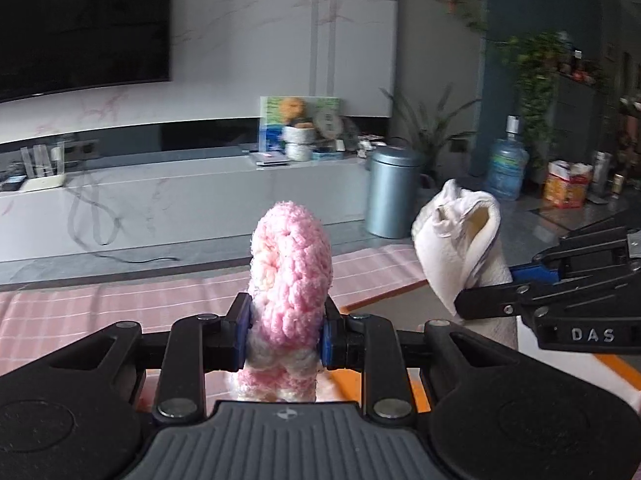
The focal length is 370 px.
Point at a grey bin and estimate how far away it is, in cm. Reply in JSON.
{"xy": [395, 168], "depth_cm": 153.9}
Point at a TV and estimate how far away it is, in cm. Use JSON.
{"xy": [78, 13], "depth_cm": 116.6}
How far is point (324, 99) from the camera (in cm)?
178.2
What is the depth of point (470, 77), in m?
2.08
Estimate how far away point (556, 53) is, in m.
1.96
